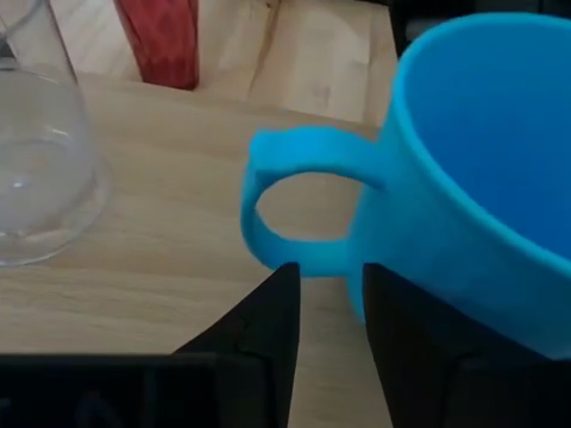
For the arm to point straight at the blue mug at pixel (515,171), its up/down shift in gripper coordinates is 0.025 m up.
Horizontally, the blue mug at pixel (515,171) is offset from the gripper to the right.
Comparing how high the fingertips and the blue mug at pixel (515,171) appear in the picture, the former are lower.
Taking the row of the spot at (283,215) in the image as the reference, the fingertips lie below it.
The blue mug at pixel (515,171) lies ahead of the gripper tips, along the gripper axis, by 0.034 m.
